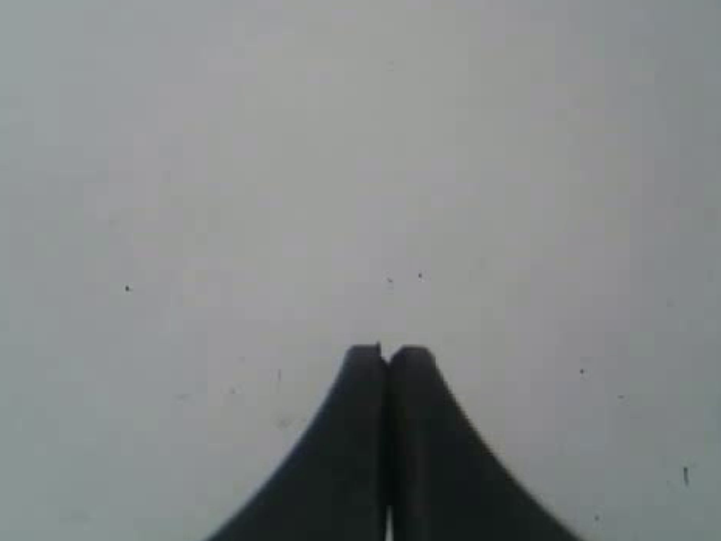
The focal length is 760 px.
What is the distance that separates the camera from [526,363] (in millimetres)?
317

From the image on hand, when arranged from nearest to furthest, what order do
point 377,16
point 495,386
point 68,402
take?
1. point 68,402
2. point 495,386
3. point 377,16

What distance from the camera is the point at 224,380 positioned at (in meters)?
0.272

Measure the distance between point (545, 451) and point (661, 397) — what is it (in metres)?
0.069

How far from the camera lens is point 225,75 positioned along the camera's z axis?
0.365 meters

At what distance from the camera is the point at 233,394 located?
270 millimetres

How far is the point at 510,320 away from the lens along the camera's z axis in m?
0.328

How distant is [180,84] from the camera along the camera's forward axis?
35.2cm

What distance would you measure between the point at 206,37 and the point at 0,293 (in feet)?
0.567

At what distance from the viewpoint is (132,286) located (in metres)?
0.283

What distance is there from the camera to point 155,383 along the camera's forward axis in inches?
10.41

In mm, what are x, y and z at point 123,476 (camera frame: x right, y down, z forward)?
(-73, 63, 245)

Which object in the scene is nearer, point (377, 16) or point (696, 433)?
point (696, 433)

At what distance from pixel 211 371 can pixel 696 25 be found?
0.471 m

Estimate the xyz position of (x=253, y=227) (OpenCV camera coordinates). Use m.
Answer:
(-0.044, -0.018, 0.315)

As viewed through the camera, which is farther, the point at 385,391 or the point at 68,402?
the point at 68,402

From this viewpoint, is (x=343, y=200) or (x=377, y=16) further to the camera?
(x=377, y=16)

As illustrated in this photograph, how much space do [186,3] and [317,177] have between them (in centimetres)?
12.8

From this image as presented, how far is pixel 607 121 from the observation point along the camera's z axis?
0.443m

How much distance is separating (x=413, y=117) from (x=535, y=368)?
14.7 cm

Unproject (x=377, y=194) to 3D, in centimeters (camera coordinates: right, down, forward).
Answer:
(0.8, -3.5, 34.9)

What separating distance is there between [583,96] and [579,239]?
122 millimetres

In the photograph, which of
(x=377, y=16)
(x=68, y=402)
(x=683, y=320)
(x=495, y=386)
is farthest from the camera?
(x=377, y=16)
